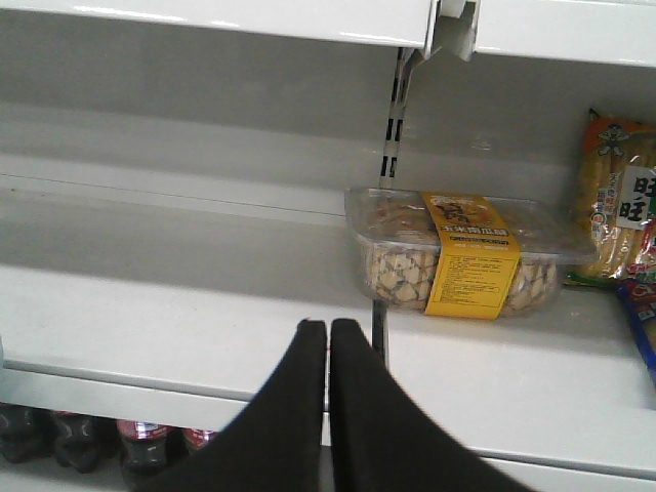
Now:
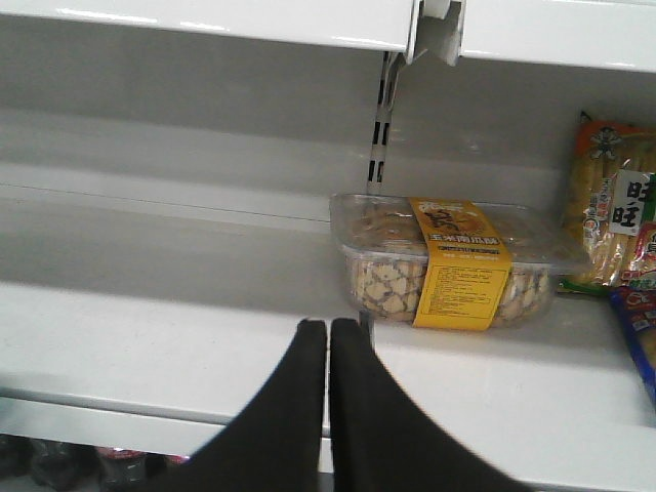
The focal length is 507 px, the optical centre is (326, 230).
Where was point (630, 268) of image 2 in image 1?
[637, 261]
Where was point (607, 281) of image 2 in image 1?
[614, 273]
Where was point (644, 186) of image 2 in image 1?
[650, 181]
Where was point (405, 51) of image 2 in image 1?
[422, 48]
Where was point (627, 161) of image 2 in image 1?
[635, 157]
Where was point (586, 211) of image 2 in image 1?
[594, 206]
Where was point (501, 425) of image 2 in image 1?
[509, 406]
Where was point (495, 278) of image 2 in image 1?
[505, 267]
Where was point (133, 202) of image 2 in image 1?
[154, 195]
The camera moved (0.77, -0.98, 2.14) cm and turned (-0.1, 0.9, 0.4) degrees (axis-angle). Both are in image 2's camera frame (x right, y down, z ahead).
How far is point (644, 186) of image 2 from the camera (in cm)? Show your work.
Match in image 1: (650, 181)
Lens distortion: small
Without the rotation = (650, 181) rotated by (0.1, -0.9, -0.4) degrees = (639, 178)
Disparity in y = 178 - 186 = -8 px, too small to triangulate
Depth by eye ≈ 56.0 cm
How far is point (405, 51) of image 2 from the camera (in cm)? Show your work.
Match in image 1: (422, 48)
Lens distortion: small
Without the rotation = (422, 48) rotated by (0.1, -0.9, -0.4) degrees = (413, 47)
Disparity in x = 413 - 405 = 8 px, too small to triangulate
Depth by eye ≈ 25.3 cm
